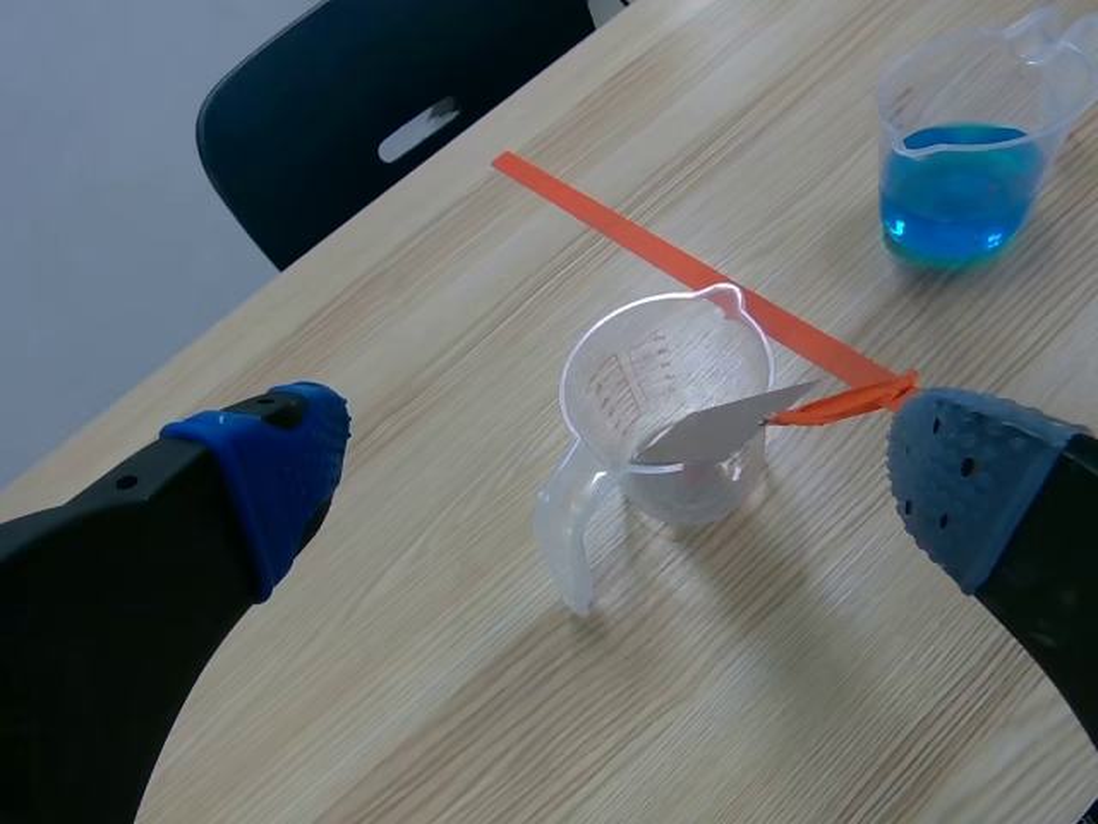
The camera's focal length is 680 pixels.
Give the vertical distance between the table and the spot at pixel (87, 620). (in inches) Measured up from the table, the spot at pixel (87, 620) is at 10.8 inches.
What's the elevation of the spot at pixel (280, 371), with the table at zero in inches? Measured up from the table, the spot at pixel (280, 371) is at 0.0 inches.
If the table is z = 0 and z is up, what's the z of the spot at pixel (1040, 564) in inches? Relative to the table, the height of the spot at pixel (1040, 564) is 9.0 inches.
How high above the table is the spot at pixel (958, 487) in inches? Relative to the table, the height of the spot at pixel (958, 487) is 8.8 inches.
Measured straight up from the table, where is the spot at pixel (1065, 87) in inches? The spot at pixel (1065, 87) is 2.8 inches above the table.
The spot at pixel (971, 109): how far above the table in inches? Measured up from the table, the spot at pixel (971, 109) is at 1.7 inches.
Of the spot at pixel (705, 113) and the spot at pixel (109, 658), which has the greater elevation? Of the spot at pixel (705, 113) and the spot at pixel (109, 658), the spot at pixel (109, 658) is higher.
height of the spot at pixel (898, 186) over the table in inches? The spot at pixel (898, 186) is 2.0 inches above the table.
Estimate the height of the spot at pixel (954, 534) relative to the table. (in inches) Measured up from the table, the spot at pixel (954, 534) is at 8.6 inches.
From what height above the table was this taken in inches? The lens's height over the table is 12.8 inches.
